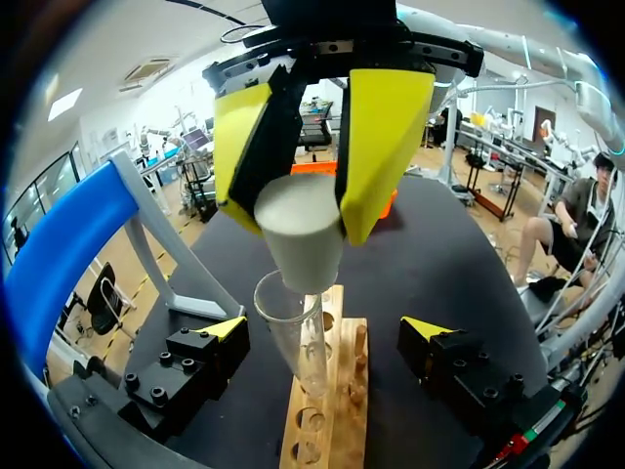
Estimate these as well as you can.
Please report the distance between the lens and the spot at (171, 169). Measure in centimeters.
Maybe 353.1 cm.
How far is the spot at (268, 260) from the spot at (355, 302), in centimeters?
Looks like 17.9 cm.
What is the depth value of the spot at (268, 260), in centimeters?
It's 37.4 cm away.
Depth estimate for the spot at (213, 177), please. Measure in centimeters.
Approximately 225.6 cm.
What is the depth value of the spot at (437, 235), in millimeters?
Roughly 387 mm from the viewpoint.
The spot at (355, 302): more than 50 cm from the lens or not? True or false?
False.
